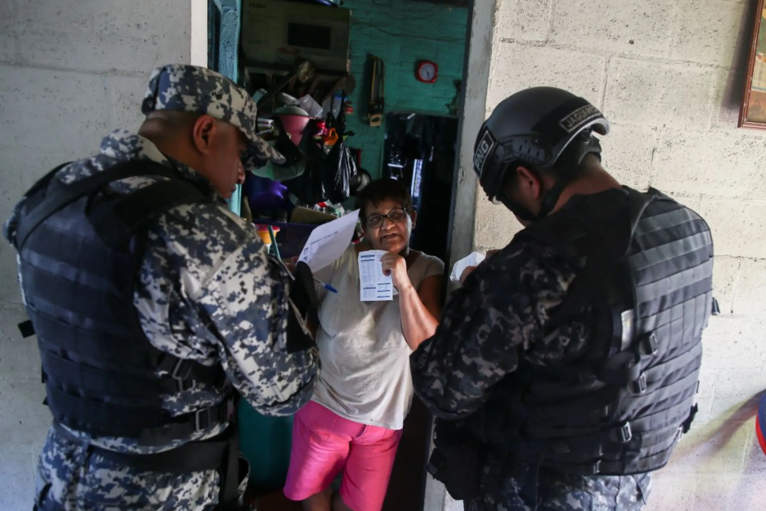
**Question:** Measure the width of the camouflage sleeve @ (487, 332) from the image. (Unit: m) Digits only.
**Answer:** 0.185

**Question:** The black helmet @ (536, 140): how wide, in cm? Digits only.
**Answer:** 24.2

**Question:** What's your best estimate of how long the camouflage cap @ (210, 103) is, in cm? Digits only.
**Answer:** 27.2

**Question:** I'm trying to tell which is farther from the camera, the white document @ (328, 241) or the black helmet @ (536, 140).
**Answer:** white document

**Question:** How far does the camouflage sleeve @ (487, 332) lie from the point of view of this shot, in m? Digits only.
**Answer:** 0.954

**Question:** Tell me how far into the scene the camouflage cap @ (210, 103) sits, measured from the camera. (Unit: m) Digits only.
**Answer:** 0.964

